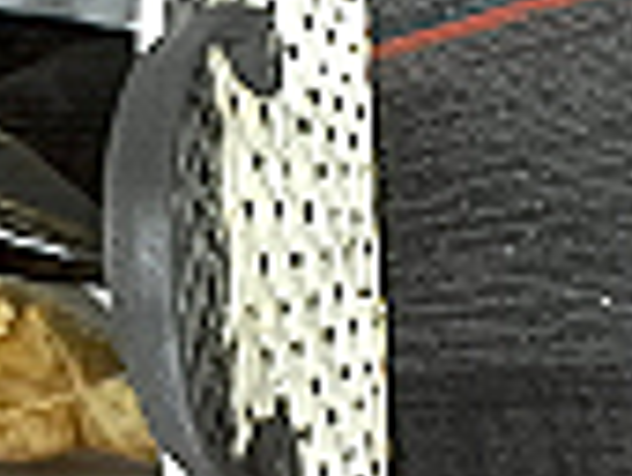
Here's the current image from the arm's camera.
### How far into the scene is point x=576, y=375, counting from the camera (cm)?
30 cm.

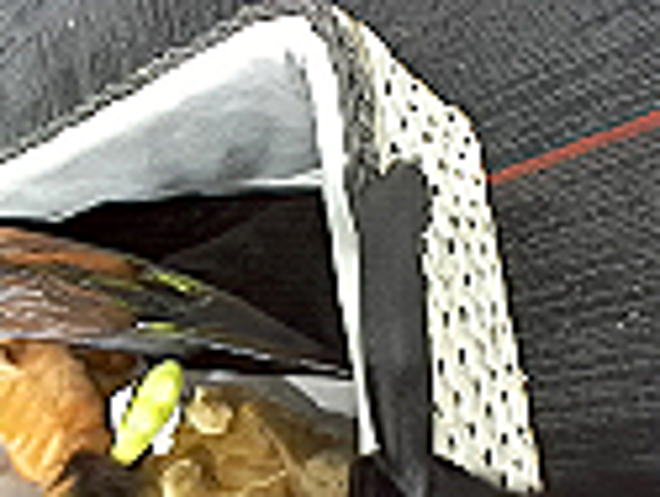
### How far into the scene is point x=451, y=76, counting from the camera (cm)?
32 cm.

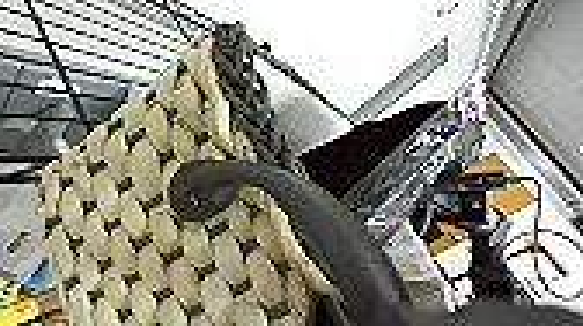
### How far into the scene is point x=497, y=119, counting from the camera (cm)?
334 cm.

